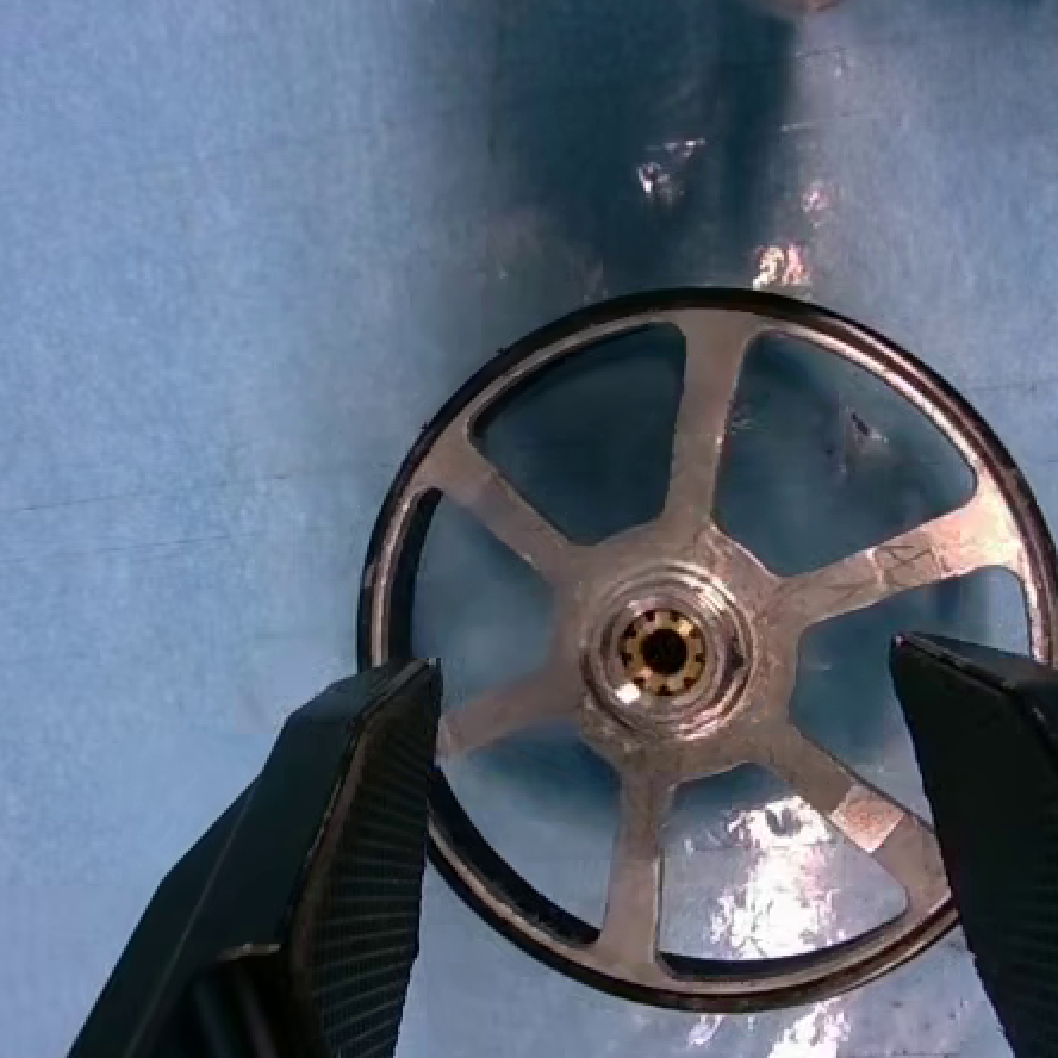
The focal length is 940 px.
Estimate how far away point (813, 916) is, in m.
0.139
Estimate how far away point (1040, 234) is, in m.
0.119
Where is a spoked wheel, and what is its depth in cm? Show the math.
Position in the image: (677, 632)
Edges: (557, 966), (842, 321)
Size in pixels = √((842 - 557)² + (966 - 321)²) = 705 px
Physical size ≈ 9.0 cm
Distance = focal length · physical size / size in pixels = 940 · 9.0 / 705 = 12.0 cm
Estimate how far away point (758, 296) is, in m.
0.117
